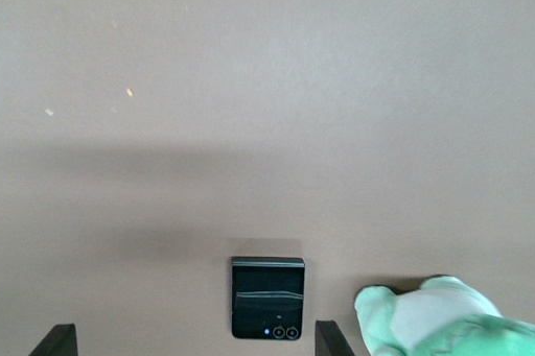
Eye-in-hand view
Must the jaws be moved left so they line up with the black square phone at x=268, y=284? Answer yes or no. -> no
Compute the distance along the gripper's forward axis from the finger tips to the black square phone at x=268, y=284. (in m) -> 0.217
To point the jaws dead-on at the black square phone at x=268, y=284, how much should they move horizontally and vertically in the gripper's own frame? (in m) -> 0.056 to the right, then 0.064 down
